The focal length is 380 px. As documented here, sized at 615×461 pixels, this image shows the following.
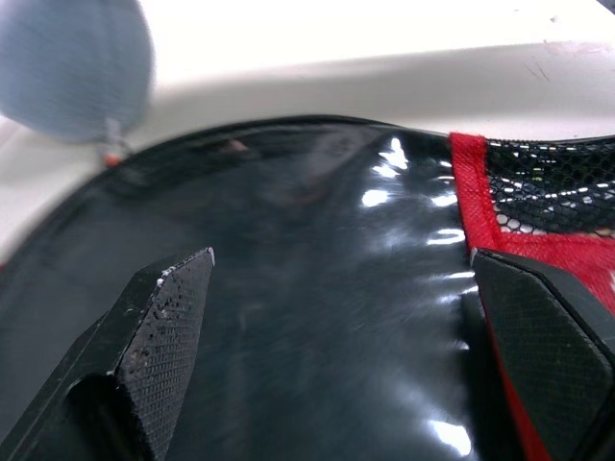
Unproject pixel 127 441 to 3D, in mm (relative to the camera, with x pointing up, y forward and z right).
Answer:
(-34, 60, -29)

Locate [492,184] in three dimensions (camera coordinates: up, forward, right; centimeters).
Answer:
(1.7, 13.1, 6.4)

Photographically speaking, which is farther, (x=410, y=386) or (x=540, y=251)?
(x=540, y=251)

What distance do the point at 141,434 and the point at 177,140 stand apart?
0.122 metres

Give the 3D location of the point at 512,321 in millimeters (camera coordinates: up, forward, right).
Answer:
(-19, 81, 44)

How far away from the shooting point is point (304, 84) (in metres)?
0.214

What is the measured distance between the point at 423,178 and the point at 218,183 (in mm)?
77

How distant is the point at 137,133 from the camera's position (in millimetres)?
188

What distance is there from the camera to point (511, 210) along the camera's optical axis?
4.92 inches

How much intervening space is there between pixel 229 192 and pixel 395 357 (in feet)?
0.281

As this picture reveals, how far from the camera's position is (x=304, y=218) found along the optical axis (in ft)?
0.430

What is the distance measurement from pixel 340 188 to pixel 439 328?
59 millimetres

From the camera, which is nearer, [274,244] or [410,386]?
[410,386]

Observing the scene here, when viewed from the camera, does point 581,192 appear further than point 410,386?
Yes

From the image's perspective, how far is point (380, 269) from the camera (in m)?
0.116

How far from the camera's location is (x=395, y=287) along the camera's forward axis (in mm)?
111

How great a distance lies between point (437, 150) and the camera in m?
0.140

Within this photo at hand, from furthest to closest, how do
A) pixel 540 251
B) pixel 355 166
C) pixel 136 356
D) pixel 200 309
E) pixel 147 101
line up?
pixel 147 101 > pixel 355 166 > pixel 540 251 > pixel 200 309 > pixel 136 356

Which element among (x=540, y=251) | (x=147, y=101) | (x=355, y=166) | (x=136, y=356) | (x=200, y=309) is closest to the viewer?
(x=136, y=356)

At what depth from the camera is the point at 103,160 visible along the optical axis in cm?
17.6

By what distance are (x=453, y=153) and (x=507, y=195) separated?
0.080 feet

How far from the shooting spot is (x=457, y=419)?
3.48 inches
